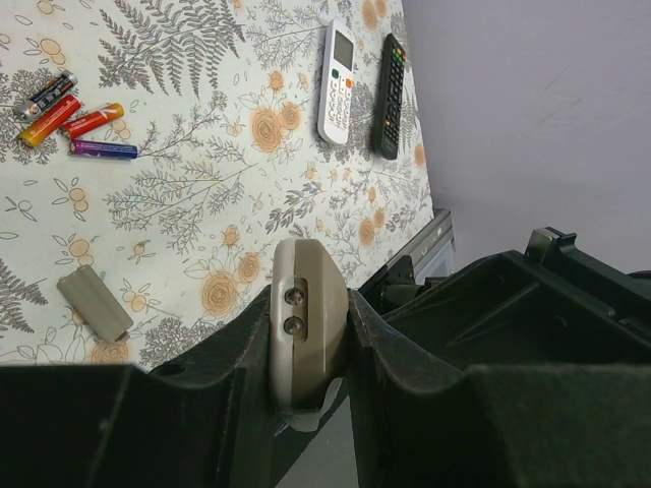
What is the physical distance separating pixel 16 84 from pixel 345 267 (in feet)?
1.250

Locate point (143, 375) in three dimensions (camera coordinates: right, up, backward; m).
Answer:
(-0.017, -0.013, -0.039)

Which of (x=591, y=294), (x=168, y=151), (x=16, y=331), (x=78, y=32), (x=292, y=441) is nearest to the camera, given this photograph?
(x=591, y=294)

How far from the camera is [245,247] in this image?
0.391 meters

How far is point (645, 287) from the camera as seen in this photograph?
0.146 meters

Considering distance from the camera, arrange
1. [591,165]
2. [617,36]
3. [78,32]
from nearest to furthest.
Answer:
1. [78,32]
2. [617,36]
3. [591,165]

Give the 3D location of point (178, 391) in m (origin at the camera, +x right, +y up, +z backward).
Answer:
(-0.015, -0.015, -0.043)

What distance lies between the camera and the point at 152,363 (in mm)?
317

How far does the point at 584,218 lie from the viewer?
0.653 metres

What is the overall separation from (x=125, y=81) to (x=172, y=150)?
6.0 cm

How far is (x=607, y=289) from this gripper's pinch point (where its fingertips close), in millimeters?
113

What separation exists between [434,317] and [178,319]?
24.2cm

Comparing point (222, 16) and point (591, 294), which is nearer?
point (591, 294)

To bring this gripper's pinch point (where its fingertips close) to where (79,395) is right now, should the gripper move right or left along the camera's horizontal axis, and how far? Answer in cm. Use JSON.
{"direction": "left", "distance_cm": 1.8}

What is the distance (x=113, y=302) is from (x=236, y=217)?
0.446ft

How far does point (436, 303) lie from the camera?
16.9 cm

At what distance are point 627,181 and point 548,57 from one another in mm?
222

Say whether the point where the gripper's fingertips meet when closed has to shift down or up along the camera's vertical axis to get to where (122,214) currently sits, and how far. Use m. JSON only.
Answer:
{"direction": "up", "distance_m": 0.043}

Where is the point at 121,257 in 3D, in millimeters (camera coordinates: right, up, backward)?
(-146, -7, -296)

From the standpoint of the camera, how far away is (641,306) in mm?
142

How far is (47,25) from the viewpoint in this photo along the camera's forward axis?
25.4cm

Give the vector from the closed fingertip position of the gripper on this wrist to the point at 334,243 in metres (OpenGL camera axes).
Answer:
(0.022, 0.023, -0.355)

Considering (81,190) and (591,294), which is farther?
(81,190)

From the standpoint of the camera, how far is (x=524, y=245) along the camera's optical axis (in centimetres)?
73.3

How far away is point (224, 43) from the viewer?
36.3cm

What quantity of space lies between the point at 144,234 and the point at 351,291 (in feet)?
0.751

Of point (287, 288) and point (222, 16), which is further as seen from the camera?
point (222, 16)
